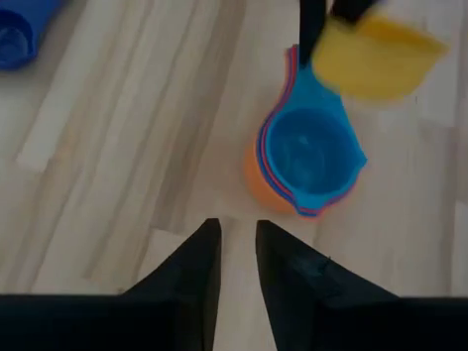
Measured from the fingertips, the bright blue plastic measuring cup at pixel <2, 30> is 283 millimetres away.
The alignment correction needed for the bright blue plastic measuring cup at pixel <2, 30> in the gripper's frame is 188 millimetres left and 84 millimetres up.
